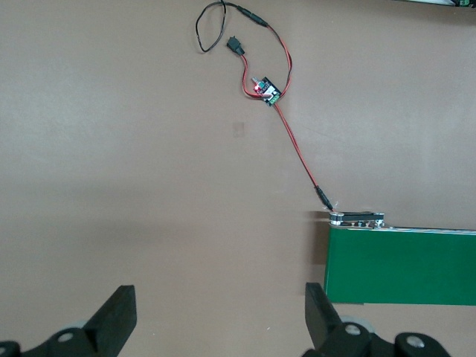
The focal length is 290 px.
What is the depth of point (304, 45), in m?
0.57
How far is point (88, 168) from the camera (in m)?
0.58
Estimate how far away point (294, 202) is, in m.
0.61
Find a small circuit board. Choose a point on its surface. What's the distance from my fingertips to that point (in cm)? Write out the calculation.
Where the fingertips would meet: pixel (222, 290), depth ≈ 16.4 cm
Small circuit board: pixel (263, 87), depth ≈ 56.9 cm
Forward = object depth - fingertip depth = 56.9 - 16.4 = 40.5 cm
Right of the fingertips ≈ 5.6 cm
Down from the fingertips ≈ -24.9 cm
Straight-line distance = √(forward² + right² + down²) = √(40.5² + 5.6² + (-24.9)²) = 47.9 cm
